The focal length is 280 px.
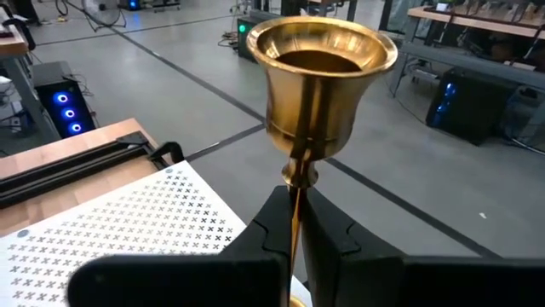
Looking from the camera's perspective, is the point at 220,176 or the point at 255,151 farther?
the point at 255,151

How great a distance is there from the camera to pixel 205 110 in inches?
97.19

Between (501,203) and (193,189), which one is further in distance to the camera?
(501,203)

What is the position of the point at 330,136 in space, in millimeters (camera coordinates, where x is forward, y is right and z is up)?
(82, 17, 5)

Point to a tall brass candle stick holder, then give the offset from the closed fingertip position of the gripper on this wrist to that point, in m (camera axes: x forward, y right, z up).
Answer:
[319, 77], offset (-0.041, 0.001, 0.037)

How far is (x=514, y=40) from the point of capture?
2.029 metres

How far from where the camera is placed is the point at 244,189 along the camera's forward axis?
66.94 inches

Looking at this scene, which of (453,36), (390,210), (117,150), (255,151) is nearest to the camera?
(117,150)

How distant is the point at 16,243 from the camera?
0.294m

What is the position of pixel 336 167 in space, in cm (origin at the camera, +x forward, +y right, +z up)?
(187.9, 43.9, -10.0)

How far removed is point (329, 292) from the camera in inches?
2.66

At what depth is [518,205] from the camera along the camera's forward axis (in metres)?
1.610

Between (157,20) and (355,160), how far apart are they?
15.597 ft

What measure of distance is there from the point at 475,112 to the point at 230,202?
1893mm

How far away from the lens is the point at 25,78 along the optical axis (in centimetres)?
146.6

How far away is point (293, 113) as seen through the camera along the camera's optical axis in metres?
0.078

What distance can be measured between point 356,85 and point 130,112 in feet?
8.909

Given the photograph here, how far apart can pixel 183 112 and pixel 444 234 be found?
2122 mm
